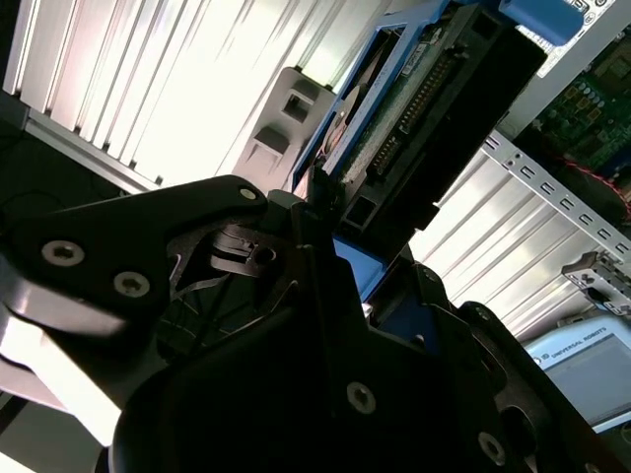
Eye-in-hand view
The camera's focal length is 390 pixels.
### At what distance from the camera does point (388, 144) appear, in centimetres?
Approx. 12 centimetres

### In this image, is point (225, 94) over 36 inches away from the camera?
No

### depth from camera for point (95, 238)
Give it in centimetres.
Approx. 7 centimetres

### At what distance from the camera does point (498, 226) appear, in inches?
Approx. 20 inches

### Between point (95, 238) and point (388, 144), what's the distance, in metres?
Approx. 0.08 metres

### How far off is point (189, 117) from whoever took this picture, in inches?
Approx. 19 inches

